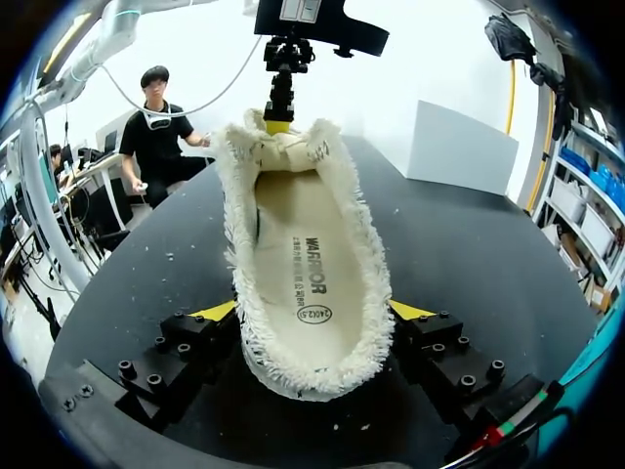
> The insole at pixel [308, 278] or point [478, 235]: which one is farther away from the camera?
point [478, 235]
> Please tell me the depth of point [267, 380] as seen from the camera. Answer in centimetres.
6.6 cm
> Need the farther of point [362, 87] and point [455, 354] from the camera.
point [362, 87]
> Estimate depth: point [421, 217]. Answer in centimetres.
22.3 cm
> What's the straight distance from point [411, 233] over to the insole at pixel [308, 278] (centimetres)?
13.4 cm
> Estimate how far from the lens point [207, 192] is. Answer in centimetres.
26.0 cm
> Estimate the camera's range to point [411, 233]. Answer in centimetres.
19.7 cm
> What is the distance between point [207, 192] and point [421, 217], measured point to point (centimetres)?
28.2 cm
